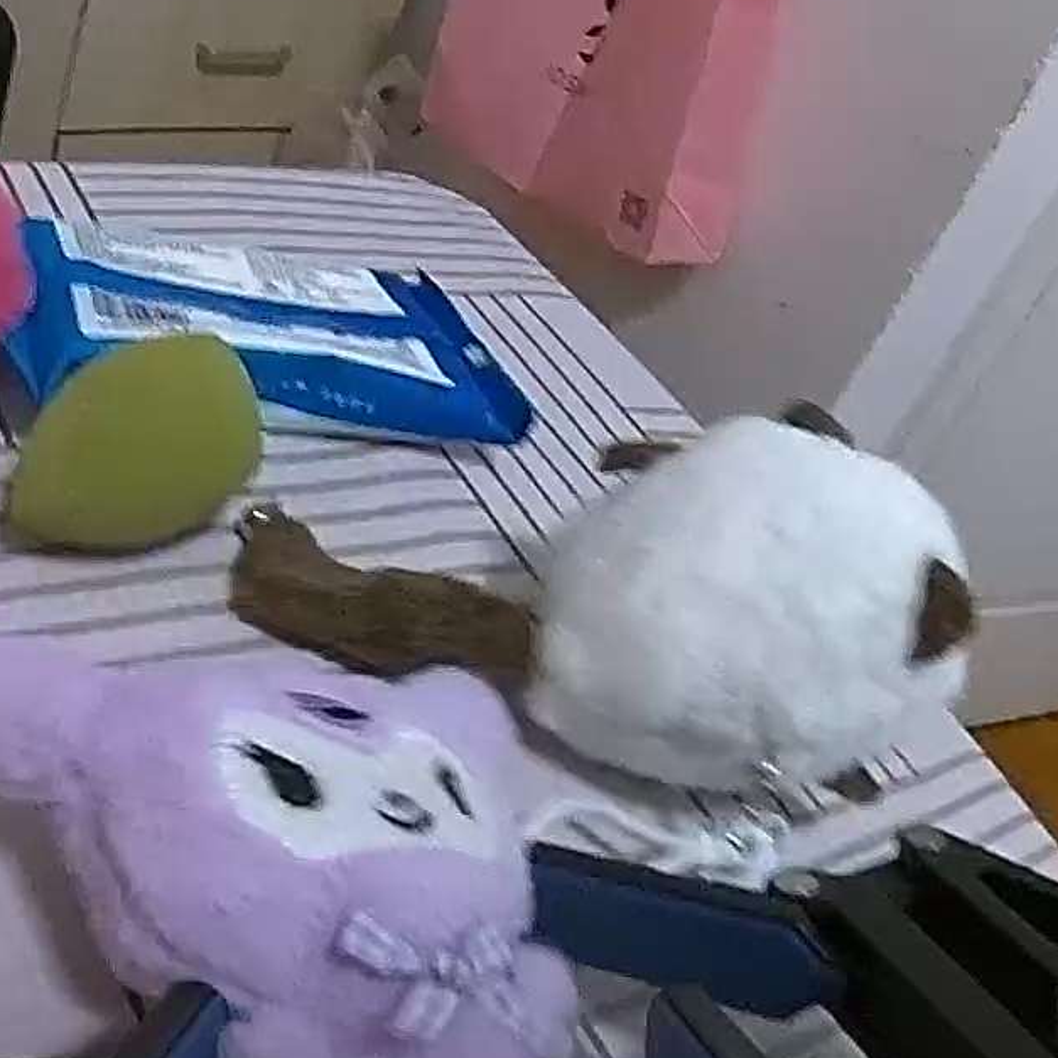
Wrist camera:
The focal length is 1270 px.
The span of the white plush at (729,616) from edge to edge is 2.8 inches.
